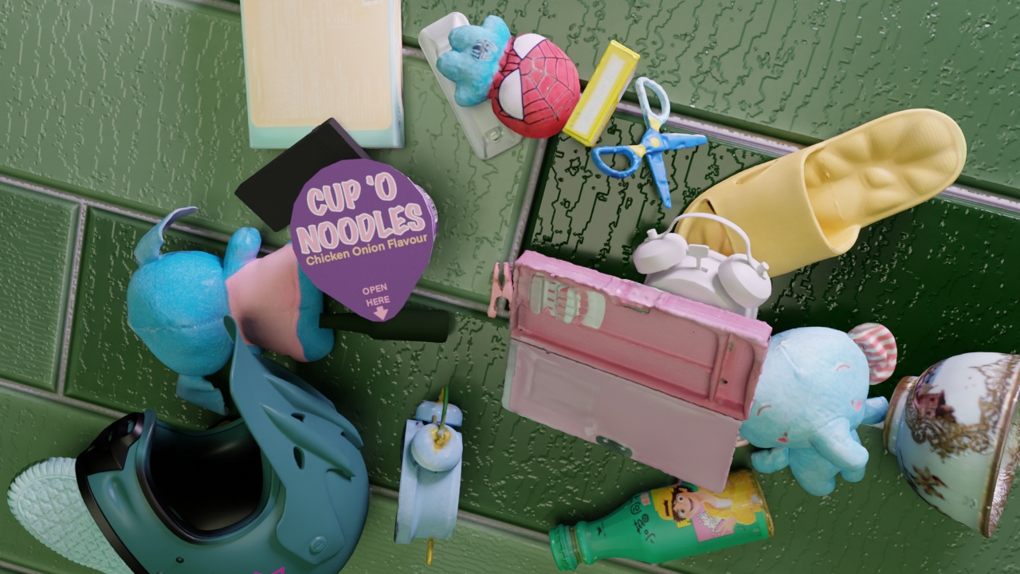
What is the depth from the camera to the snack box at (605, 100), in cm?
60.9
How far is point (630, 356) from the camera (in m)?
0.649
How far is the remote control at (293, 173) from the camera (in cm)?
69.1
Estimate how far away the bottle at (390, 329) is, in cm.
70.9
